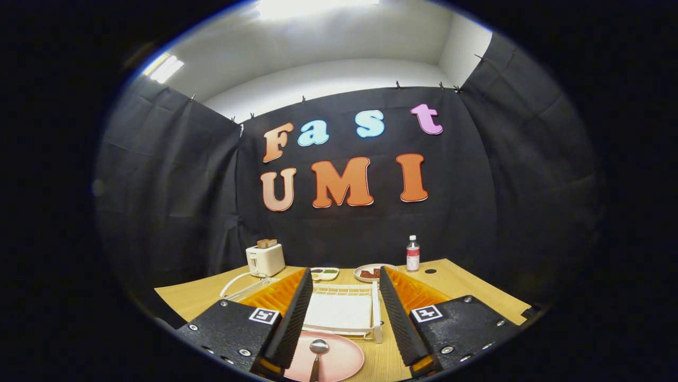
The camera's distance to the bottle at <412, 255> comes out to 66 cm.
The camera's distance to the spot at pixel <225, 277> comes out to 59 cm.
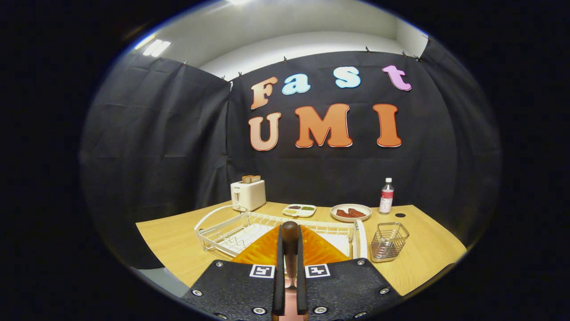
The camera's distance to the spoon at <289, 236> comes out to 11 cm.
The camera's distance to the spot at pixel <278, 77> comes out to 99 cm.
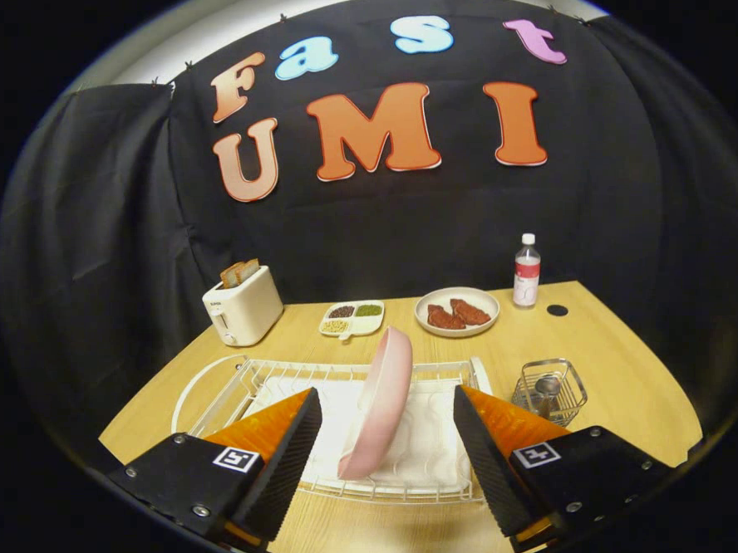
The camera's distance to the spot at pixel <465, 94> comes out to 53 cm.
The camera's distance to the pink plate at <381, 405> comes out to 17 cm.
